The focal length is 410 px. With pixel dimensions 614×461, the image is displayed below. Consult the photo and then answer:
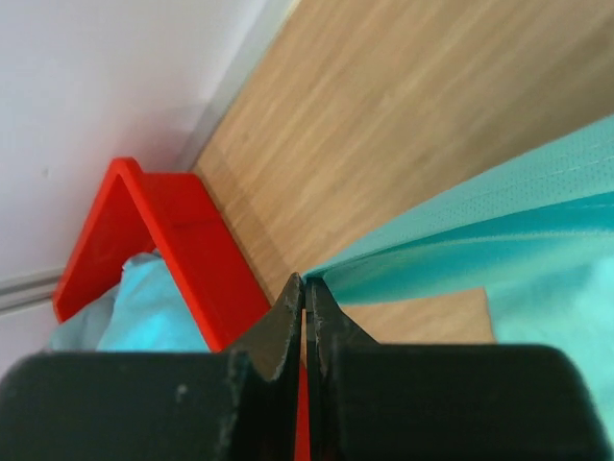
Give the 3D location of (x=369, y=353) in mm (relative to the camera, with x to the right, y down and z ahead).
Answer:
(5, 10, 35)

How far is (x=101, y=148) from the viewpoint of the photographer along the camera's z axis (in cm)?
37.1

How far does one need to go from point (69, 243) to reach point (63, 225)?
4.5 centimetres

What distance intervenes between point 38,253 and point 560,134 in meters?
0.507

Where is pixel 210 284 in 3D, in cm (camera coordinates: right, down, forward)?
(-7.6, 4.2, 32.5)

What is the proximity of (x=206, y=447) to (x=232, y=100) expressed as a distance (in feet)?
1.148

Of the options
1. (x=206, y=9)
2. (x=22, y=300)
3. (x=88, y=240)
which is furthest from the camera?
(x=22, y=300)

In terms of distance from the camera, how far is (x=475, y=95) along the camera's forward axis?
22.3 centimetres

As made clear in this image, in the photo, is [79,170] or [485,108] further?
[79,170]

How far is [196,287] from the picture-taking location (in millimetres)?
305

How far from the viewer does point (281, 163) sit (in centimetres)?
32.6

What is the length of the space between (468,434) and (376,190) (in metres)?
0.250

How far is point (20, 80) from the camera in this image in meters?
0.276

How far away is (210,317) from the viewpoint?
11.71 inches

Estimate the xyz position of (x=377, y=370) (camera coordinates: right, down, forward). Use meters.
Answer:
(0.006, 0.011, 0.033)

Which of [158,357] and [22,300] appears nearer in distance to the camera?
[158,357]

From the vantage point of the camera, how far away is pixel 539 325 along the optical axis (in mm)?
219

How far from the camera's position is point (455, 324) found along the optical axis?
254mm

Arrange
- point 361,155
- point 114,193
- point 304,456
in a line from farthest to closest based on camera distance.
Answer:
point 114,193
point 361,155
point 304,456

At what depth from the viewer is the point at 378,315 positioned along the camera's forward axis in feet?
0.952

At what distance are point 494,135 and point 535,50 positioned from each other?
0.145 ft

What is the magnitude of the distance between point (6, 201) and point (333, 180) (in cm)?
29.5

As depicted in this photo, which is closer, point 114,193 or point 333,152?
point 333,152
